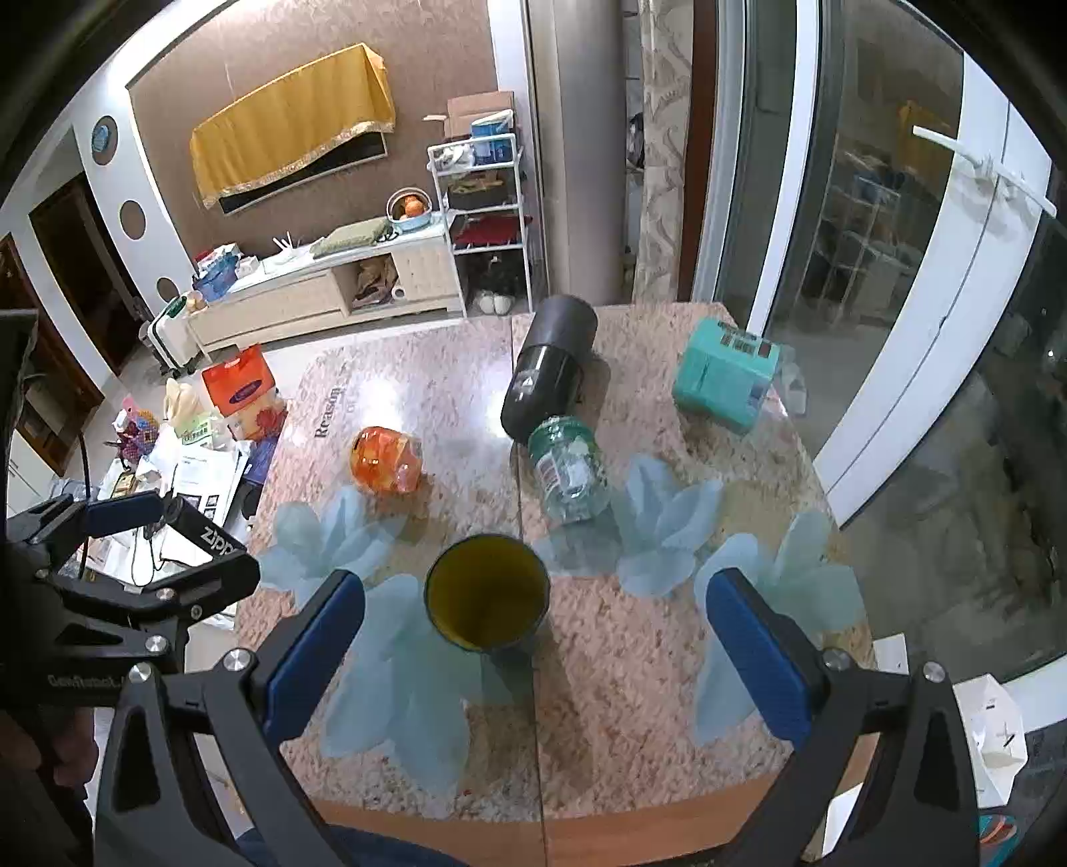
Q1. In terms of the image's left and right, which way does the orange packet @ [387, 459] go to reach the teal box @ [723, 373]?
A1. right

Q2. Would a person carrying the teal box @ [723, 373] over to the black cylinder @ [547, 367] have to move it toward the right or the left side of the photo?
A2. left

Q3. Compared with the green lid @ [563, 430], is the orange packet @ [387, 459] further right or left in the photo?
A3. left

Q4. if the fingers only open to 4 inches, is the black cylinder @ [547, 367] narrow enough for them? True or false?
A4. true

